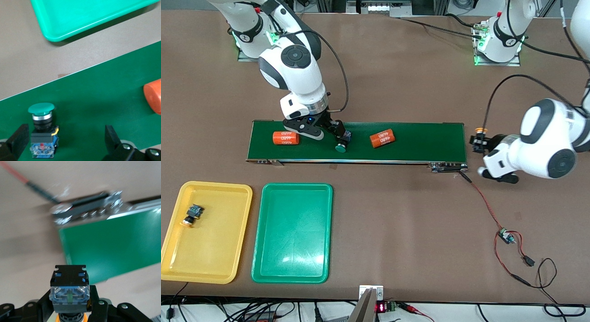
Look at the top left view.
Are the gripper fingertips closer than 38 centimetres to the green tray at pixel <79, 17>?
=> Yes
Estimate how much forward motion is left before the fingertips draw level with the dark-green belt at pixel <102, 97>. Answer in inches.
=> 1.7 inches
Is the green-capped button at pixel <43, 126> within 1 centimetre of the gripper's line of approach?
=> No
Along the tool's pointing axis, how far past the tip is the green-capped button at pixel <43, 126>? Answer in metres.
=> 0.018 metres
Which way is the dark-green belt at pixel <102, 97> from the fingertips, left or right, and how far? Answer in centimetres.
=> 5.2 centimetres to the right
